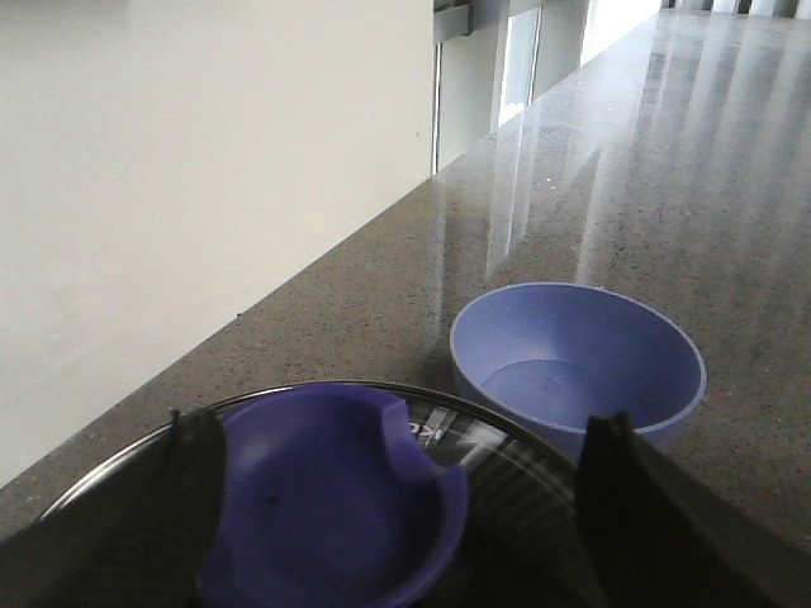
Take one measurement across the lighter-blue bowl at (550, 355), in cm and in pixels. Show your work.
True size ≈ 14.4 cm
Edges: (471, 302), (681, 424)
Apparent size = √((681 − 471)² + (424 − 302)²) = 243 px
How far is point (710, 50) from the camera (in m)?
1.380
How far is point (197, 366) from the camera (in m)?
0.446
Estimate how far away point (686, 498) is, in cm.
8.2
